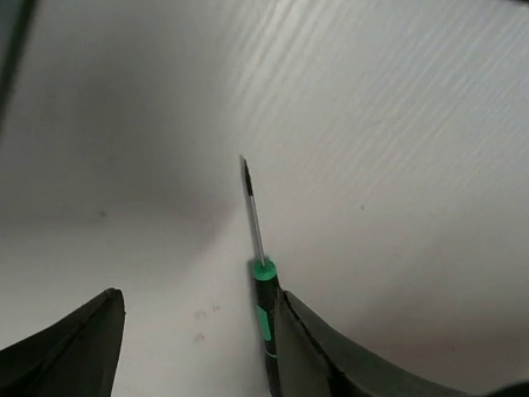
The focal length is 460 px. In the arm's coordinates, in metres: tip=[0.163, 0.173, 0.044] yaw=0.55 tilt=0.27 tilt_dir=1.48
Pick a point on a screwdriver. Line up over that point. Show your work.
Screwdriver: at (262, 270)
Spot straight below the gripper: (185, 229)
Error right in the image ≈ 0.030 m
Error up in the image ≈ -0.021 m
Image right, in the arm's axes = (cos(yaw), sin(yaw)) = (cos(0.55), sin(0.55)) = (0.853, 0.523)
Image up, in the arm's axes = (-sin(yaw), cos(yaw)) = (-0.523, 0.853)
Move = error right × image right + error up × image up = 0.030 × (0.853, 0.523) + (-0.021) × (-0.523, 0.853) = (0.037, -0.002) m
Goal = tip + move = (0.163, 0.173) + (0.037, -0.002) = (0.200, 0.171) m
Length of the move = √(0.037² + (-0.002)²) = 0.037 m
Already lined up (within 0.02 m)? 0.037 ≥ 0.02, so no
